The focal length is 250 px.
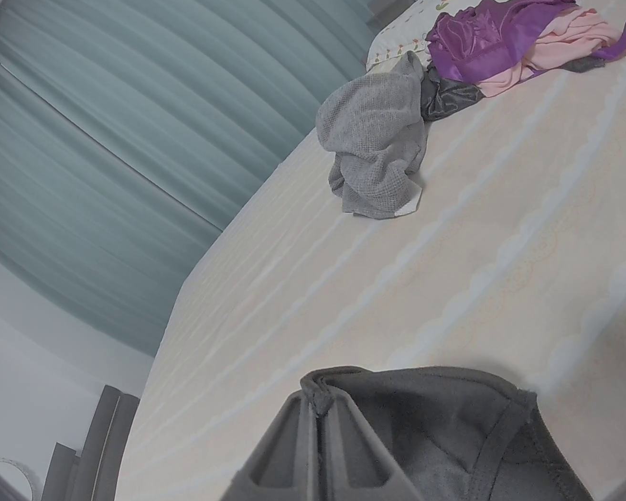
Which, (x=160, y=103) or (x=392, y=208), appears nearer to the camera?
(x=392, y=208)

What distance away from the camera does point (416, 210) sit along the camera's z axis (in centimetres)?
25.5

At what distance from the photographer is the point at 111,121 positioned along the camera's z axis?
109.6 cm

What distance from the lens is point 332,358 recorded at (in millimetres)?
221

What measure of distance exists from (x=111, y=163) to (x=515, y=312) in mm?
1825

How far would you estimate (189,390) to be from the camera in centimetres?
42.4

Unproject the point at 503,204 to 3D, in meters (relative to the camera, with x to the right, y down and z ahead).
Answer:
(0.159, -0.040, 0.175)

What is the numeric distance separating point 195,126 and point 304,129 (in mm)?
615

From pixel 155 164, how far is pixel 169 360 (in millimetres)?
1149

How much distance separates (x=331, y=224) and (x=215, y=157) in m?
1.231

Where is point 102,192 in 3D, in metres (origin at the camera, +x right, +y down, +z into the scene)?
(-1.351, -0.388, 1.279)

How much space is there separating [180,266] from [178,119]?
3.186 feet

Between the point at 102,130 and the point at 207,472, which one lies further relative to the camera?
the point at 102,130

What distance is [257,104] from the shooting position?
4.048 ft

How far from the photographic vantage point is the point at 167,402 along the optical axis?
487 mm

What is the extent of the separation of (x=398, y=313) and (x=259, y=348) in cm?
21.4

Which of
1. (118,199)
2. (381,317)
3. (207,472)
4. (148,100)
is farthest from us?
(118,199)

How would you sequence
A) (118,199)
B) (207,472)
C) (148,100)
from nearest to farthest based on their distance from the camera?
1. (207,472)
2. (148,100)
3. (118,199)

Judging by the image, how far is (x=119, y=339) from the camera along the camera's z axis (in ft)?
6.176

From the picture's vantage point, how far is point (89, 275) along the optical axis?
153.2 centimetres

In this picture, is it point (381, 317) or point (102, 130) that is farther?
point (102, 130)

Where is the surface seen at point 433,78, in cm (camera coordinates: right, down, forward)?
(18.3, -26.5, 31.6)

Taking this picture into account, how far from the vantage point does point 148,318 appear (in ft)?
5.976
